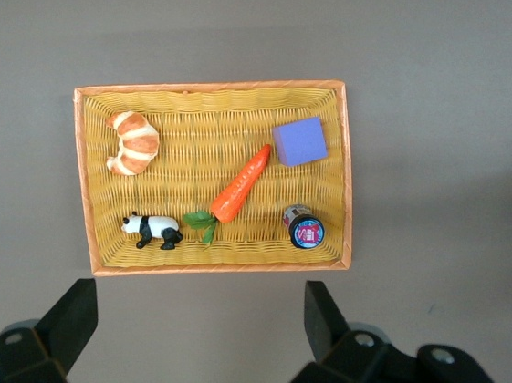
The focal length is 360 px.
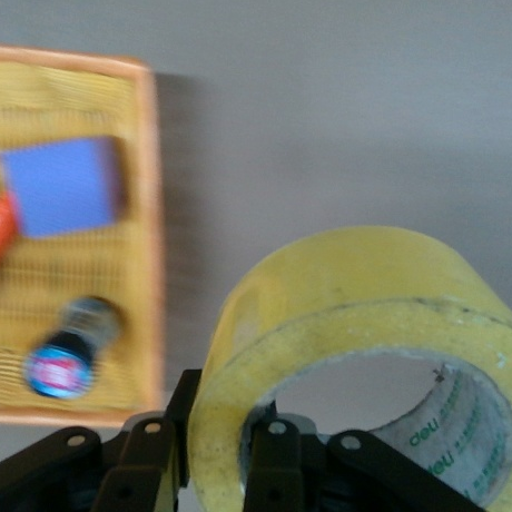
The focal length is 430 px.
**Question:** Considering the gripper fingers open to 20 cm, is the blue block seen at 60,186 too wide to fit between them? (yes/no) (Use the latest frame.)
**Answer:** no

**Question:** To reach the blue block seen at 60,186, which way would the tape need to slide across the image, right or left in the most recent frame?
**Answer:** left

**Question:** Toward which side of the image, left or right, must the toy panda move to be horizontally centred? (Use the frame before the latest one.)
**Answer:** right

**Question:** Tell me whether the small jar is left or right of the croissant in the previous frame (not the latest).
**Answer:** right

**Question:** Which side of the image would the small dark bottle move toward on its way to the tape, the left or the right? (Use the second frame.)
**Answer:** right

